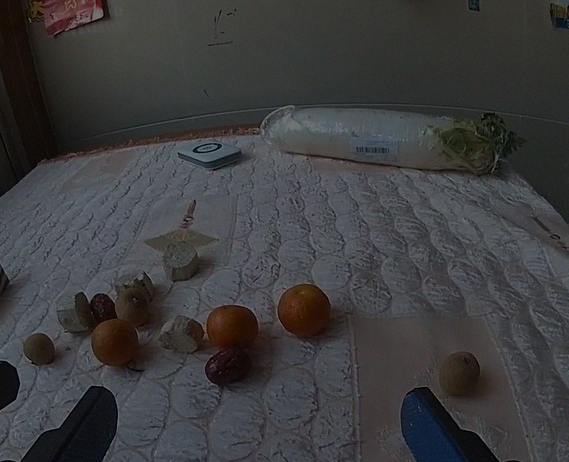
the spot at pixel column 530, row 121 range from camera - 78.4 centimetres.
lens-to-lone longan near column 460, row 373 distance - 18.1 centimetres.
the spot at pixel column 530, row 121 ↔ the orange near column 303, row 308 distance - 90.0 centimetres.
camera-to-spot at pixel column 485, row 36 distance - 69.4 centimetres.
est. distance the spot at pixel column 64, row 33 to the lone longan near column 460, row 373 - 96.6 centimetres.
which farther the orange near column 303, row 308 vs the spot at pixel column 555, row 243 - The spot at pixel column 555, row 243.
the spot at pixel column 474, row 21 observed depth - 67.8 centimetres.
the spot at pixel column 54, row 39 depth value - 69.5 centimetres.
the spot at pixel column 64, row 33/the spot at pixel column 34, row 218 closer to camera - The spot at pixel column 34, row 218.
